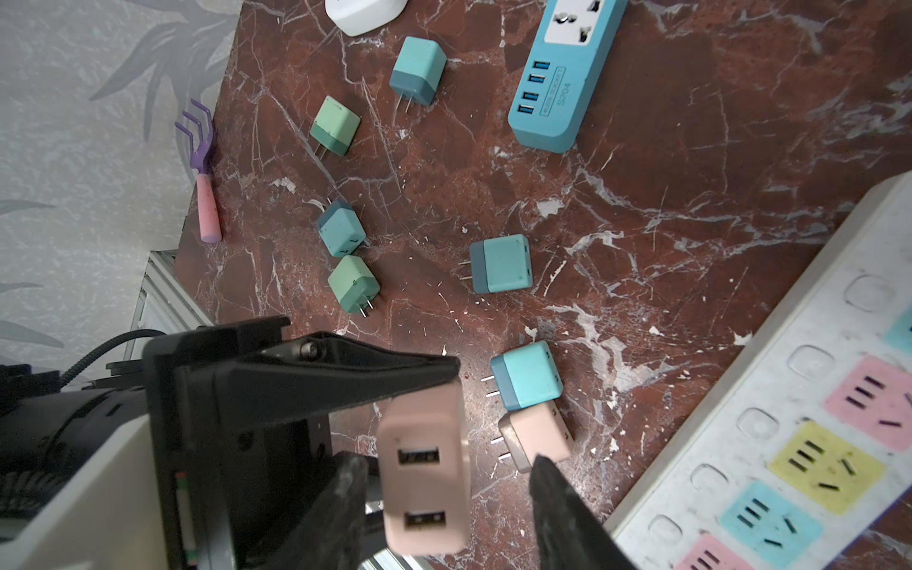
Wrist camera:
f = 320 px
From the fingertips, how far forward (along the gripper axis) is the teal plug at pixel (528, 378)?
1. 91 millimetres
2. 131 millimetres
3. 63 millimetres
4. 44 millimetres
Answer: 2. 131 millimetres
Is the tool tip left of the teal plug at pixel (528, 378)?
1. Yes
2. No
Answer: 1. Yes
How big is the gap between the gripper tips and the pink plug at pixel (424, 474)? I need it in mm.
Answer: 5 millimetres
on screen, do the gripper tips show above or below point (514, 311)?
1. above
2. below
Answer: 2. below
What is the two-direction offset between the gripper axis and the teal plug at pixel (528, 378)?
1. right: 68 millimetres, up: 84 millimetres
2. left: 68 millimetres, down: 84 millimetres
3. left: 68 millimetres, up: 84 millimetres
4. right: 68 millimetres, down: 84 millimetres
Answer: 4. right: 68 millimetres, down: 84 millimetres
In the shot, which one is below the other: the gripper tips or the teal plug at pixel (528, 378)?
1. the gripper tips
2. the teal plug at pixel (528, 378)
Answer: 1. the gripper tips
